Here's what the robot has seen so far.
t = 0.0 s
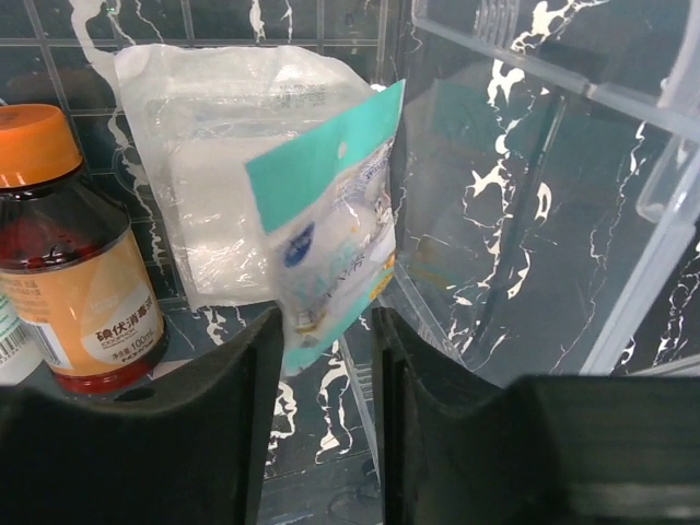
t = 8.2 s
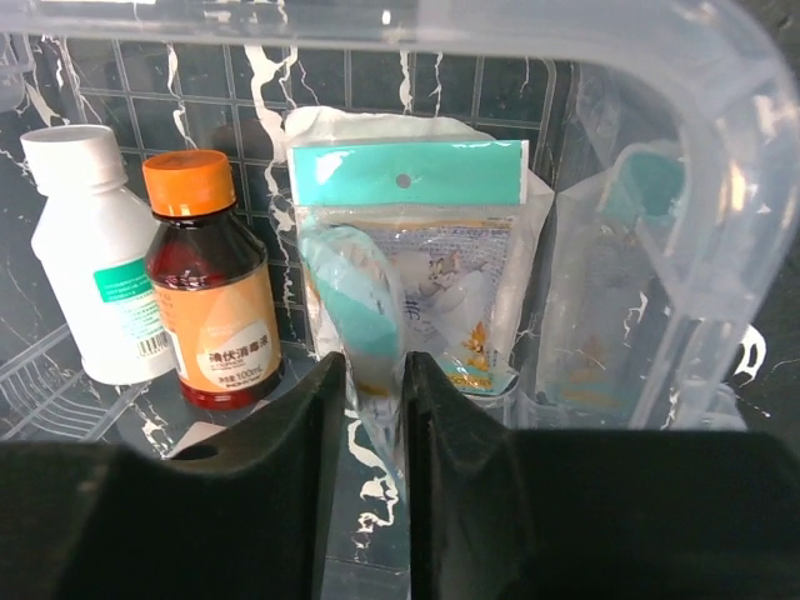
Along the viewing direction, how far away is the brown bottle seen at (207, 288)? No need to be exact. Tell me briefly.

18 cm or so.

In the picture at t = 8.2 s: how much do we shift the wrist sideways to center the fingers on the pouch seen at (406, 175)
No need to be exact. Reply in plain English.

Roughly 1 cm to the right for the pouch seen at (406, 175).

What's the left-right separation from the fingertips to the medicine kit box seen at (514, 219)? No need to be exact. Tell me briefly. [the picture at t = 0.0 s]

Estimate: 10 cm to the right.

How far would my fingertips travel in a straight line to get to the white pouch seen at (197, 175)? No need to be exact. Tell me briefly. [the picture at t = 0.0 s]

About 7 cm straight-line.

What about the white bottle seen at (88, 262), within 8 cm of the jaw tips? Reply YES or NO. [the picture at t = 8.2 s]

NO

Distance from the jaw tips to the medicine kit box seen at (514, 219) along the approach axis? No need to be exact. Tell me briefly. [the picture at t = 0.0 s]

8 cm ahead.

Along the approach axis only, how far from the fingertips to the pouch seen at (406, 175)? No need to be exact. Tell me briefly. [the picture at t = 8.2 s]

Roughly 5 cm ahead of the tips.

